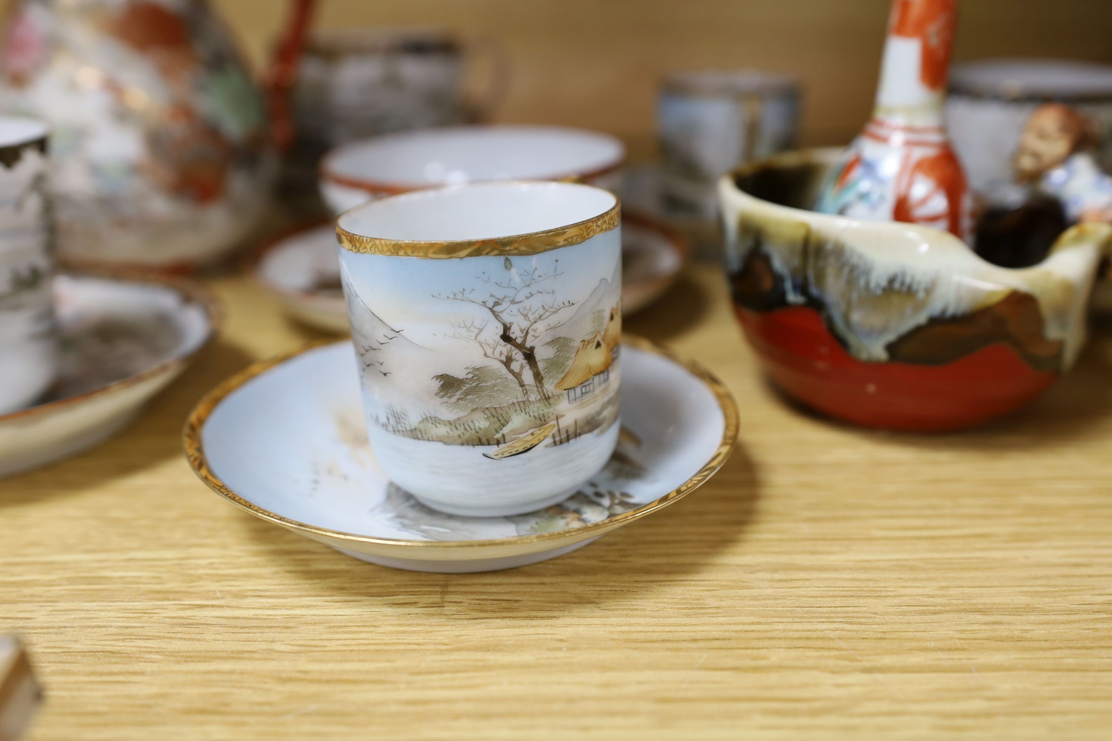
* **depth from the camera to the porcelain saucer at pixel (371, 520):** 26cm
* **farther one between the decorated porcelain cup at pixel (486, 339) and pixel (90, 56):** pixel (90, 56)
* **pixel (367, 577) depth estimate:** 25cm
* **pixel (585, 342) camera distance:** 25cm
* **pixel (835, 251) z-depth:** 28cm
